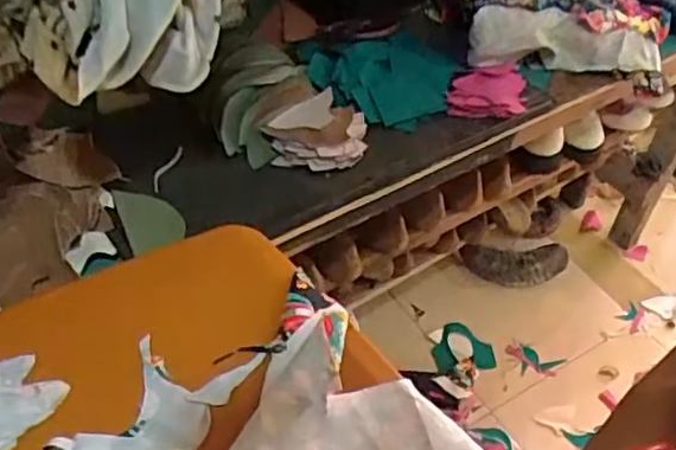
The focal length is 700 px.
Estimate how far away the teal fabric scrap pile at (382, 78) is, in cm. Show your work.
Endpoints: (319, 88), (459, 64)
Physical size ≈ 17.0 cm
Apparent size = √((459 − 319)² + (88 − 64)²) = 142 px
Distance = focal length × physical size ÷ apparent size = 700 × 17.0 ÷ 142 = 83.8 cm
